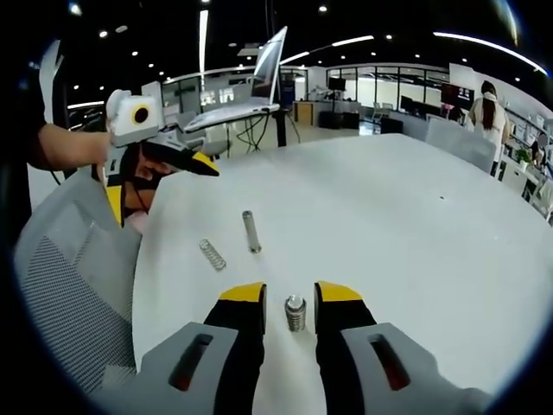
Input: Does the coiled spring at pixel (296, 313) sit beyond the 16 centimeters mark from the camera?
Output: no
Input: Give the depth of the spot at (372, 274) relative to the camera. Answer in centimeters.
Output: 18.7 centimeters
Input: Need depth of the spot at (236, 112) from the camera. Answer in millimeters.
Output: 446 millimeters
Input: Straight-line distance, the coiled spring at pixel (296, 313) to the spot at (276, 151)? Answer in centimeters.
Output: 53.8 centimeters
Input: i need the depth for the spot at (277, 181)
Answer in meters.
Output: 0.397 meters
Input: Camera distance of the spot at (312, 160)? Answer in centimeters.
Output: 50.3 centimeters
